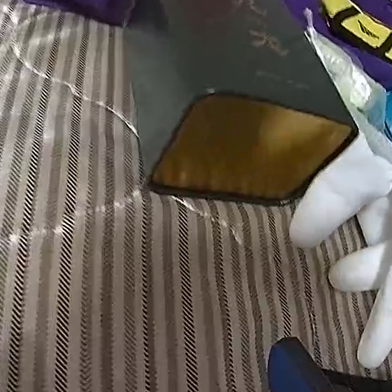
How far is pixel (277, 389) located from pixel (302, 244)? Use a full sentence. Answer: A string stretched from pixel (277, 389) to pixel (302, 244) would measure 8.8 cm.
Distance of pixel (128, 140) from the lens? Use a full sentence. Answer: The camera sees pixel (128, 140) at a depth of 19.9 cm.
How far do you reckon pixel (261, 300) is from pixel (314, 209)? Use a full sentence. Answer: Measured point to point, pixel (261, 300) and pixel (314, 209) are 4.5 cm apart.
